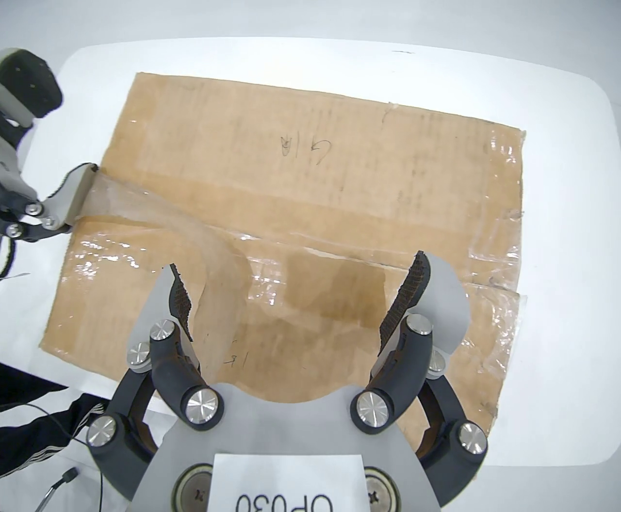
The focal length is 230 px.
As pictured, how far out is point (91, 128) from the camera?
374 mm

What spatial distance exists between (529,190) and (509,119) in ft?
0.394

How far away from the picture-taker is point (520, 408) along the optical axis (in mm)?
261

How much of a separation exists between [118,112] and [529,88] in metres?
0.694

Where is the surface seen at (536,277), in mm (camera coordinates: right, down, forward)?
(328, 42, 288)

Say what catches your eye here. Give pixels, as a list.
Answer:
- tape [160,212]

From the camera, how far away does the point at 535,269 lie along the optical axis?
290 mm

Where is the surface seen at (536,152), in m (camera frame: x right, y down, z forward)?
(0.368, -0.145, 0.318)

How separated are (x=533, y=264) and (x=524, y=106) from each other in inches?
10.15

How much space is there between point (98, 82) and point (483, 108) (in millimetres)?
657

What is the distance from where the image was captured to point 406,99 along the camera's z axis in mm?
335

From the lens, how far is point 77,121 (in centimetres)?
37.9

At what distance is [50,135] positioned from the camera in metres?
0.379

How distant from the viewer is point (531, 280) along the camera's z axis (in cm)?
28.8

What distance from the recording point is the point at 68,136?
0.376m
